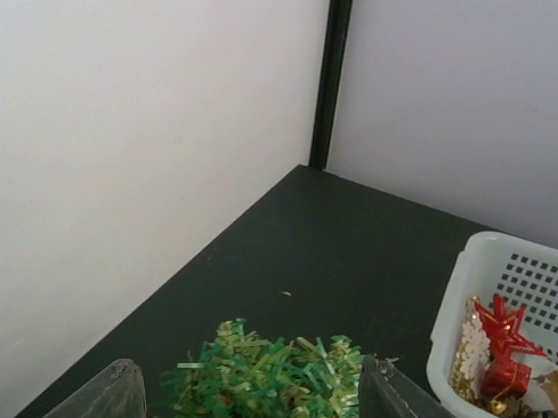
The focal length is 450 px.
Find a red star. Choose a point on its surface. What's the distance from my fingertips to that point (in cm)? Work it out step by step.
Where the fingertips would meet: pixel (254, 385), depth ≈ 9.6 cm
Red star: pixel (502, 323), depth ≈ 50.4 cm
Ahead = object depth - fingertip depth = 50.4 - 9.6 = 40.8 cm
Right of the fingertips ≈ 28.4 cm
Down from the fingertips ≈ 7.3 cm
Total distance = sqrt(ahead^2 + right^2 + down^2) = sqrt(40.8^2 + 28.4^2 + 7.3^2) = 50.2 cm
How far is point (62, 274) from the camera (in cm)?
42.3
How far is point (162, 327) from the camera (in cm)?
52.8
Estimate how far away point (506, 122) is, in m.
0.683
